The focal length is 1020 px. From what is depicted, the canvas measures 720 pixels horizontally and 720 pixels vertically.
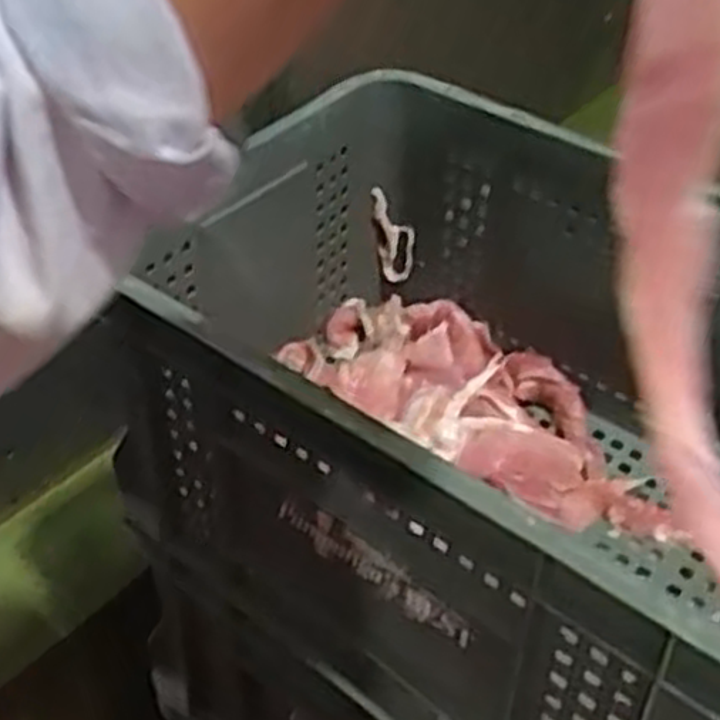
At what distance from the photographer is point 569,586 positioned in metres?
0.49

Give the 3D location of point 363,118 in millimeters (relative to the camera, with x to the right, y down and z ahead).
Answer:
(3, -209, 869)

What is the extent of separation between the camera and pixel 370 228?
0.93 meters

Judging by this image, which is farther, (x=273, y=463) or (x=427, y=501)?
(x=273, y=463)

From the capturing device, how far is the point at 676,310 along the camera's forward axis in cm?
32.9

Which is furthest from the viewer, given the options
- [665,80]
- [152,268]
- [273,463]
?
[152,268]

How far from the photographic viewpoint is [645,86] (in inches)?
11.50

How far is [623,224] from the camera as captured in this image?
0.32m

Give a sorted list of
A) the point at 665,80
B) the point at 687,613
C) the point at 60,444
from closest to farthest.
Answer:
the point at 665,80, the point at 687,613, the point at 60,444

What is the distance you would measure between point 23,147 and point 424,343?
544 millimetres

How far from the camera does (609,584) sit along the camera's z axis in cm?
48.0

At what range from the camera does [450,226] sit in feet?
2.94

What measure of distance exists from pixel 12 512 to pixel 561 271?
1.956ft

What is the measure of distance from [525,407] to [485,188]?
191 millimetres

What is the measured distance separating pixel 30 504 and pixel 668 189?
0.86m

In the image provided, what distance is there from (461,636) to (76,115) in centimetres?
38.9

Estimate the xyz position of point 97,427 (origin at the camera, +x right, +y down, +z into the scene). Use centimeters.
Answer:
(-26.5, 6.7, 102.3)

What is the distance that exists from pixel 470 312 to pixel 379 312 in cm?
9.1

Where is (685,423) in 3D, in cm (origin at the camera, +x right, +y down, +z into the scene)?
(9.9, 1.8, 32.7)

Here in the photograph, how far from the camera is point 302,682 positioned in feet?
2.44

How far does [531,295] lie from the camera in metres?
0.90

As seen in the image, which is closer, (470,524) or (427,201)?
(470,524)
